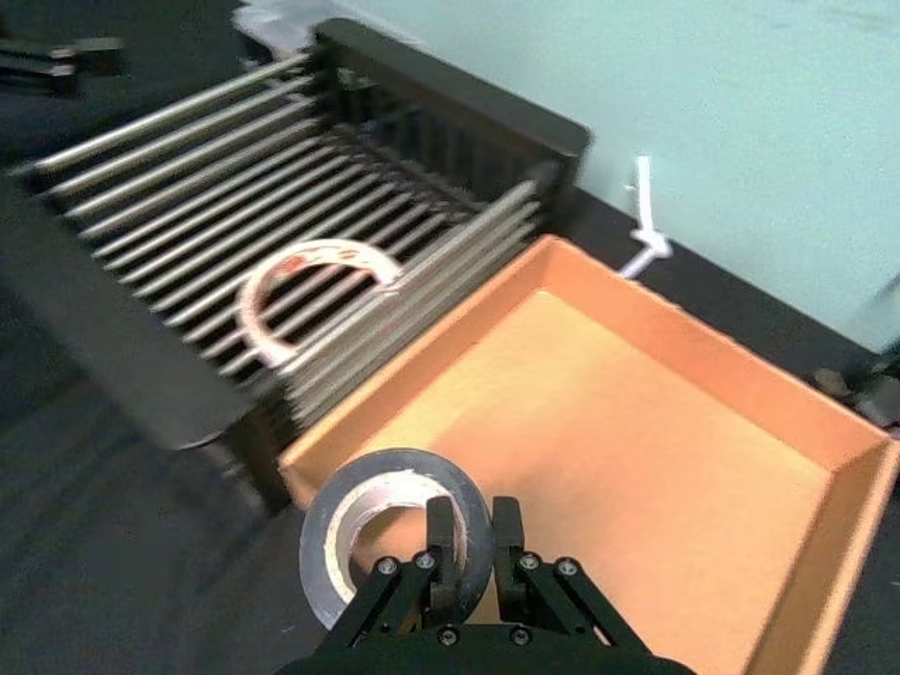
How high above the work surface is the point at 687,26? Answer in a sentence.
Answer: The point at 687,26 is 12.5 cm above the work surface.
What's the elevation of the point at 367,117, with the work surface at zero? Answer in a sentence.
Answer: Measured up from the work surface, the point at 367,117 is at 2.9 cm.
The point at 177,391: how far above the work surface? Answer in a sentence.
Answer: The point at 177,391 is 8.7 cm above the work surface.
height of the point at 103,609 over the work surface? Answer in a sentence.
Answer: The point at 103,609 is 0.0 cm above the work surface.
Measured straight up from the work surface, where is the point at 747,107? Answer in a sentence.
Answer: Relative to the work surface, the height of the point at 747,107 is 9.7 cm.
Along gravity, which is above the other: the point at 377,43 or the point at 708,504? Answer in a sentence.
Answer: The one that's higher is the point at 377,43.
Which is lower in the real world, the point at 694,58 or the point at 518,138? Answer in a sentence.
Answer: The one that's lower is the point at 518,138.
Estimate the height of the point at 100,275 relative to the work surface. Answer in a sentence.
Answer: Measured up from the work surface, the point at 100,275 is at 8.6 cm.
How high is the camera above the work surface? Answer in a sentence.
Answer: The camera is 25.2 cm above the work surface.
